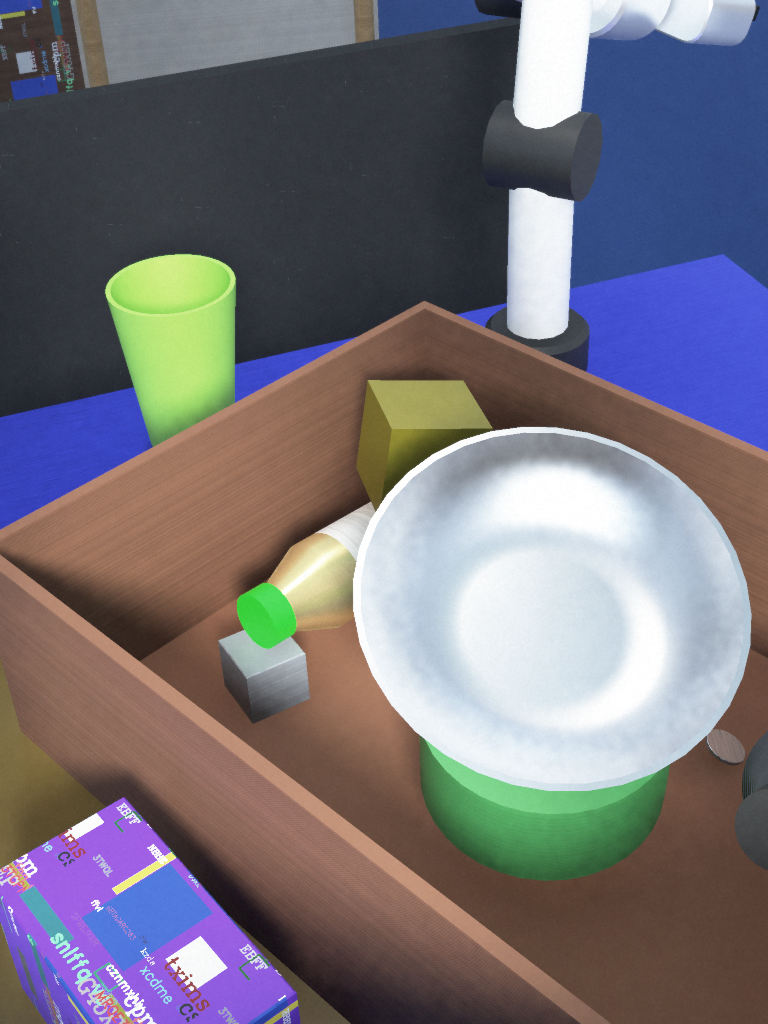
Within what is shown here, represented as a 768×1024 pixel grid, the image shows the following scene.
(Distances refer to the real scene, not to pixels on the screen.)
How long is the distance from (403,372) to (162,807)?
30.3 centimetres

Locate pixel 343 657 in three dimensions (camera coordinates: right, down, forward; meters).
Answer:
(-0.021, 0.077, 0.738)

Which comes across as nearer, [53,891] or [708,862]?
[53,891]

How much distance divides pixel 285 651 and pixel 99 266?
61.0 cm

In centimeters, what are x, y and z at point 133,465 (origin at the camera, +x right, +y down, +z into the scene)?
(-12.2, -2.3, 68.1)

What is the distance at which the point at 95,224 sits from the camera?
1179mm

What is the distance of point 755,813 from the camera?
1.644 feet

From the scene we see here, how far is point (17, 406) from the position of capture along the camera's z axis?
1.249 meters

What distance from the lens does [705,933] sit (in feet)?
1.951

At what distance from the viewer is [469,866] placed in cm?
62.7

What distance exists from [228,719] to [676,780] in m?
0.222

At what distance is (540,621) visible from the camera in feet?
1.988

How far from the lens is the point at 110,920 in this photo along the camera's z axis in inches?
20.67

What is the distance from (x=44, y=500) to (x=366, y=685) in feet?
0.869

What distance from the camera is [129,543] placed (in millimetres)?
700

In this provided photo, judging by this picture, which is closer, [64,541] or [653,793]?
[653,793]

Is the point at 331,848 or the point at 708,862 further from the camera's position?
the point at 708,862
